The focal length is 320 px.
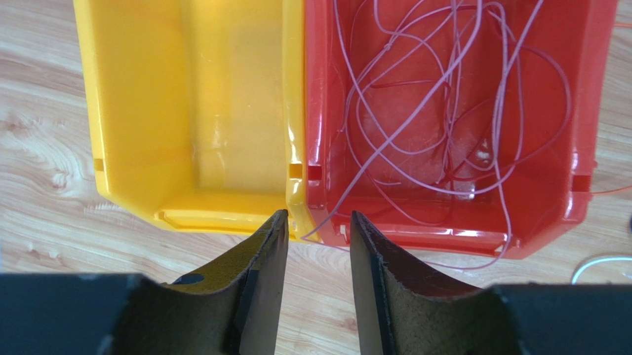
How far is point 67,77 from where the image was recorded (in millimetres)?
260

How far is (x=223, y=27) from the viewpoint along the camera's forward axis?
225 mm

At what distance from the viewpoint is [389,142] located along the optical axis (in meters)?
0.217

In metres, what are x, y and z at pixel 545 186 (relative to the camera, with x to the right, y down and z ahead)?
(0.105, 0.003, 0.148)

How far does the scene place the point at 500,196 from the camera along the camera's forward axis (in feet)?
0.645

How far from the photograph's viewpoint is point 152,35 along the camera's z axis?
0.200 metres

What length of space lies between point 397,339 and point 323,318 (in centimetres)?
20.9

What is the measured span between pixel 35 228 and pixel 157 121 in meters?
0.203

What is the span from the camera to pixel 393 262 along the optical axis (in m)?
0.088

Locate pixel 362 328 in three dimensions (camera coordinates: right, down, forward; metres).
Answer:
(0.014, 0.050, 0.108)

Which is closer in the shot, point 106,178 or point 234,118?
point 106,178

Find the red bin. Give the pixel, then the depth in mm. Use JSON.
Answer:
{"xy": [585, 148], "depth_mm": 128}

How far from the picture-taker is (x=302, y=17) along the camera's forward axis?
0.140m

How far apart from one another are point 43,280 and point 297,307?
0.243m

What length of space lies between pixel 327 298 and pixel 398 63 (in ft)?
0.589

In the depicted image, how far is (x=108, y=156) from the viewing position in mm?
174

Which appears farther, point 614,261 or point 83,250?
point 83,250

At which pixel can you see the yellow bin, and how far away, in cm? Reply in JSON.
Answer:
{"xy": [93, 111], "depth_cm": 16.9}

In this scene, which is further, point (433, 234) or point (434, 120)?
point (434, 120)
